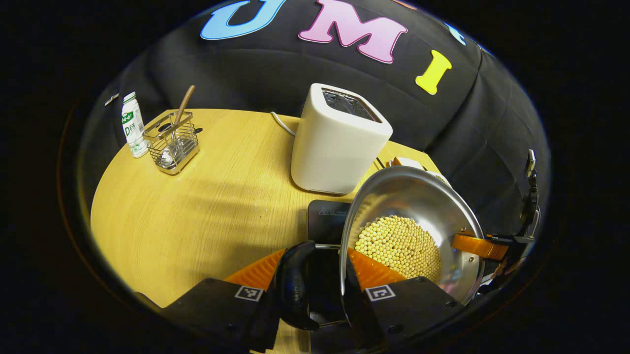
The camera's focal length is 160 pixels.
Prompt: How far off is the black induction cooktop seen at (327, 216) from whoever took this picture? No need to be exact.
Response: 21 cm

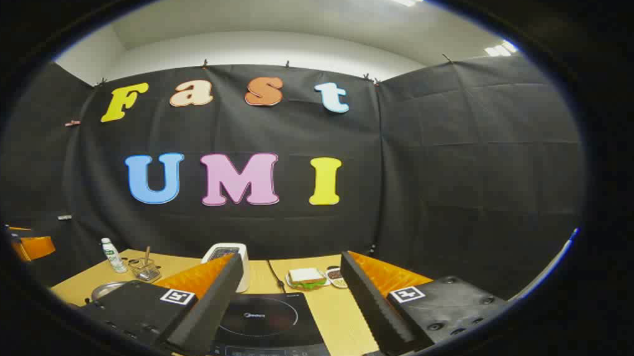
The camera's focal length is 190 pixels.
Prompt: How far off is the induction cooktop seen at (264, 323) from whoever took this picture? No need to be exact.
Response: 30 cm

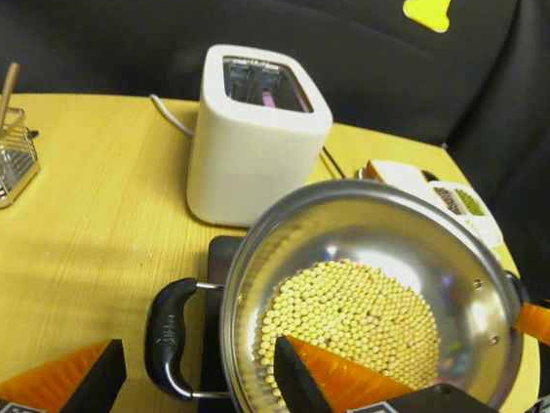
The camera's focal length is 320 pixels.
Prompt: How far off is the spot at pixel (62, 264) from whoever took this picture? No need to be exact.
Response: 27 cm

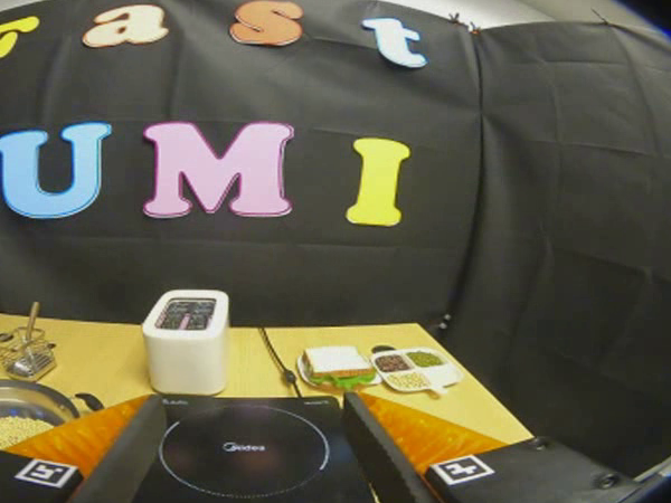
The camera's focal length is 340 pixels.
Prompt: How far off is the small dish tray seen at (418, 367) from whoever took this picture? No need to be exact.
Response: 65 cm

